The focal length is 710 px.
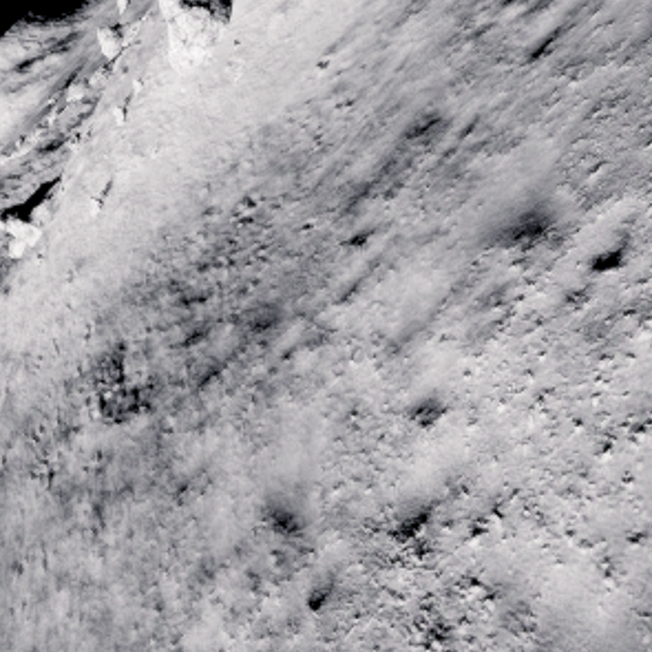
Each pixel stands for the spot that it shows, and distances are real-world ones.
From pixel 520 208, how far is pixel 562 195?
0.60 m

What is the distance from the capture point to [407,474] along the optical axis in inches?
272

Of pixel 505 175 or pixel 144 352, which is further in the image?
pixel 144 352

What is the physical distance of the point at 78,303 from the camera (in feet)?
74.9

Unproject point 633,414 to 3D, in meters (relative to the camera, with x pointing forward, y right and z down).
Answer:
(4.82, 2.06, 0.56)

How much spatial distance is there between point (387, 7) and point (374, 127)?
4153 mm

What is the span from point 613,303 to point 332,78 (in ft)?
38.8

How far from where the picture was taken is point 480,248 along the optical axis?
734cm

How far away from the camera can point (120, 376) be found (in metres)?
17.0

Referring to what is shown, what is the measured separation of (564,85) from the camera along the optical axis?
745cm

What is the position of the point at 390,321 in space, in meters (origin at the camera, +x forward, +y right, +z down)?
(8.47, 0.77, -0.11)

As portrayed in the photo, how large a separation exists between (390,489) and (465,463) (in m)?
1.10

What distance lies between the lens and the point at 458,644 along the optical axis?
216 inches

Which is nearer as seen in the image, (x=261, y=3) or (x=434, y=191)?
(x=434, y=191)

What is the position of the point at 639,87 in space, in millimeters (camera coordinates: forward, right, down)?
(6188, 2906, -2221)

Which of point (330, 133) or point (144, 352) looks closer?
point (330, 133)

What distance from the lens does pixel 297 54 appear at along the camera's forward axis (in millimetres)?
18456

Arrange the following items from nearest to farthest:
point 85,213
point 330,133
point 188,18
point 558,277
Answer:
point 558,277, point 330,133, point 188,18, point 85,213

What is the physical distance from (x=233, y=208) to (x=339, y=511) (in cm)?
1063

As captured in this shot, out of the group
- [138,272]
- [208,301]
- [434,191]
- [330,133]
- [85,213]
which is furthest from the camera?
[85,213]

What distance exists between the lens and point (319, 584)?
7.34 metres

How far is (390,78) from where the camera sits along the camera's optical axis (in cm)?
1275

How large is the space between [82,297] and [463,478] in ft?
62.4
